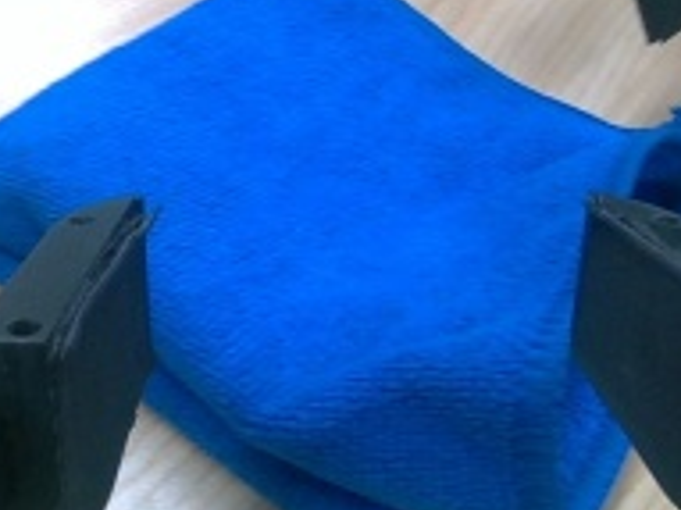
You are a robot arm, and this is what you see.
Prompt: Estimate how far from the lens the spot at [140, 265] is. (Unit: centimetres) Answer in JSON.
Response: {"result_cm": 9.7}

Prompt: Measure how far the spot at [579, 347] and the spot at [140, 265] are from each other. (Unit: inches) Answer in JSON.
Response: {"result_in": 2.4}

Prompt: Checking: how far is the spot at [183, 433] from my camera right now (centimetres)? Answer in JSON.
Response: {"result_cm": 15.9}

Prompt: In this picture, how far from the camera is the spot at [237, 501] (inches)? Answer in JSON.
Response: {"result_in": 6.1}

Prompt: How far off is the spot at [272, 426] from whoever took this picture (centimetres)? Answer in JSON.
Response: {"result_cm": 13.8}

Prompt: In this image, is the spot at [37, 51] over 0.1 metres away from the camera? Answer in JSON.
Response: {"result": true}

